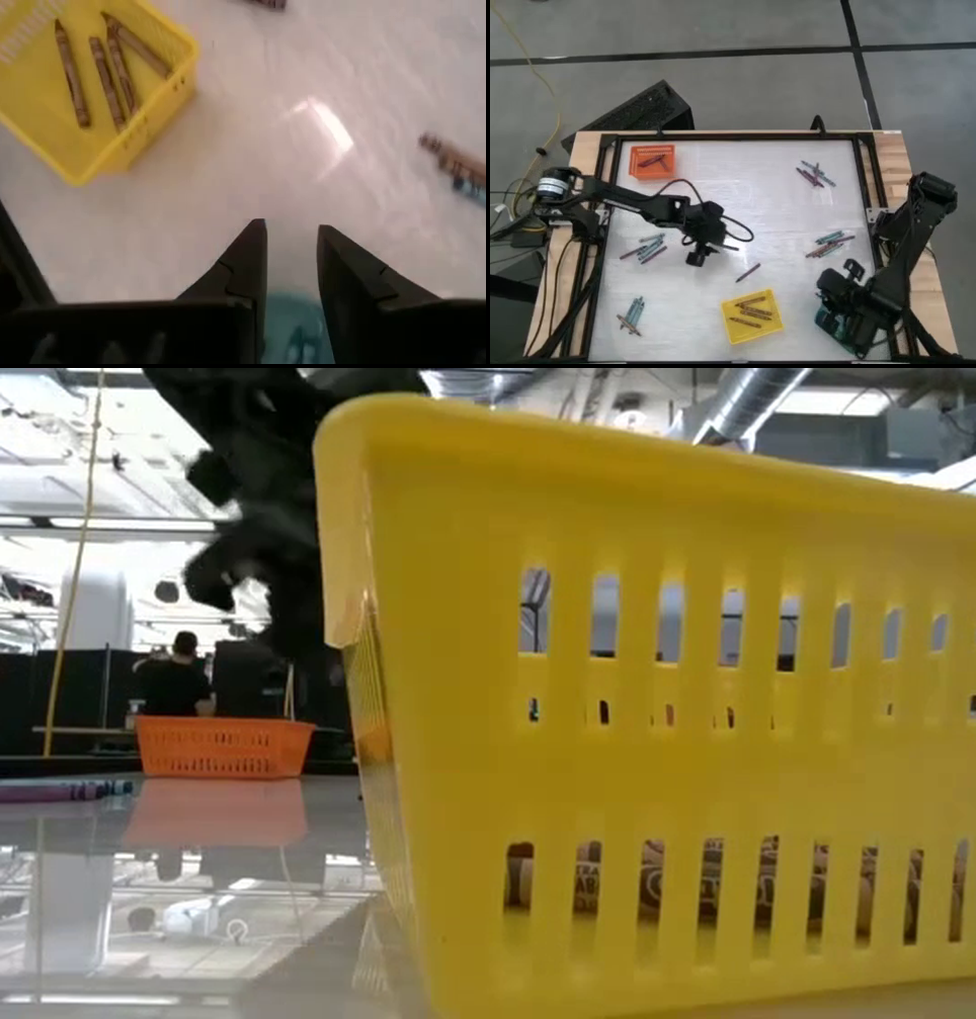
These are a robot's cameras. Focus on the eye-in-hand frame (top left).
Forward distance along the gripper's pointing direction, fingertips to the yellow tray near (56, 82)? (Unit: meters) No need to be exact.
About 0.18 m, forward only.
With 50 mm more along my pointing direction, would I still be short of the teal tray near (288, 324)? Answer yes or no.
Yes.
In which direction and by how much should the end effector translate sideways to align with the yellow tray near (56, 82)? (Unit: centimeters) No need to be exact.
That's 18 cm left.
